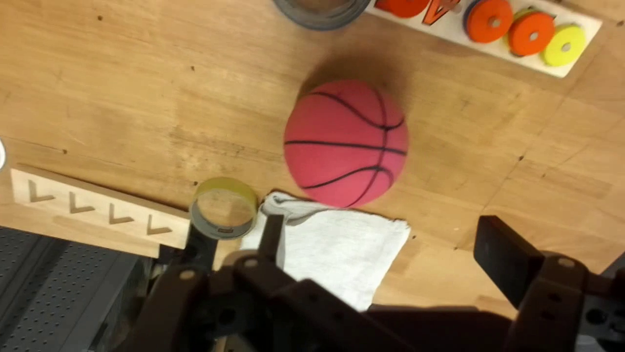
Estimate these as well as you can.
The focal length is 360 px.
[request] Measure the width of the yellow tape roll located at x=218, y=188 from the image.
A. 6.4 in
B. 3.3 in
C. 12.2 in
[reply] B. 3.3 in
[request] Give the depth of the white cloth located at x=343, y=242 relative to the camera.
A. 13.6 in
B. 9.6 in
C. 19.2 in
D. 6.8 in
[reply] C. 19.2 in
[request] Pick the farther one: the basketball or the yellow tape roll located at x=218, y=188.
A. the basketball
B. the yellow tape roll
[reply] B. the yellow tape roll
